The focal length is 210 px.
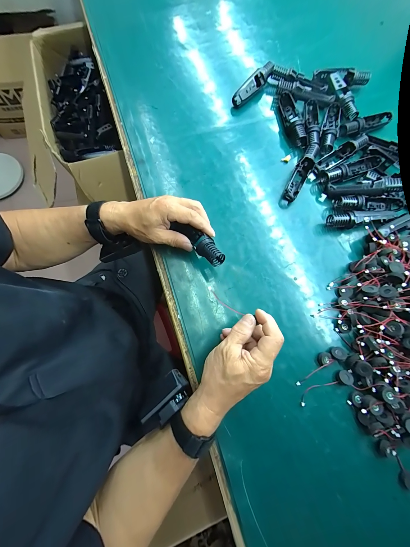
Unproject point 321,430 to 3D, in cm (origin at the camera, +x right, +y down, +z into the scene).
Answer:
(17.2, 23.3, 31.7)

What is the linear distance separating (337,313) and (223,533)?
1172 millimetres

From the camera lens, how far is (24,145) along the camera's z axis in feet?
4.33

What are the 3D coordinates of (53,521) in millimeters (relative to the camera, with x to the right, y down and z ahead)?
(-132, 216, 186)

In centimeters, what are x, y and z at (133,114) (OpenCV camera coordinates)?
(-15.0, -33.1, 44.6)

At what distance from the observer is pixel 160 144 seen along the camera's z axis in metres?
0.43

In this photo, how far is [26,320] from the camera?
9.00 inches

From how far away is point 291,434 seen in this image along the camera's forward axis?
1.031 feet

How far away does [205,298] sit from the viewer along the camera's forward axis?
1.173 ft

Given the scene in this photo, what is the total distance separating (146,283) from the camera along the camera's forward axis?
1.989 ft

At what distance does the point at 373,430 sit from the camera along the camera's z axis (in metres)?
0.31

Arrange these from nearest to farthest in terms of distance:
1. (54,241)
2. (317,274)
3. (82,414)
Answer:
1. (82,414)
2. (54,241)
3. (317,274)

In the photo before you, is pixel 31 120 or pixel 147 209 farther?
pixel 31 120

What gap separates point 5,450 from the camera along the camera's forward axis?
6.53 inches

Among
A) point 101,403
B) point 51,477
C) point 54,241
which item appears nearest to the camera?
point 51,477

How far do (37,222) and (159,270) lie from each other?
193 millimetres

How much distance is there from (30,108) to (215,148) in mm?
1332

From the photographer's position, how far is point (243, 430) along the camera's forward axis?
31.2 cm

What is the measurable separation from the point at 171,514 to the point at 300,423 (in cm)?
70.4

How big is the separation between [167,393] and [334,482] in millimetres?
272

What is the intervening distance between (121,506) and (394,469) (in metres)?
0.37

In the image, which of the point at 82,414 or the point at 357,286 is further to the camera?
the point at 357,286

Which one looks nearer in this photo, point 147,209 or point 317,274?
point 147,209
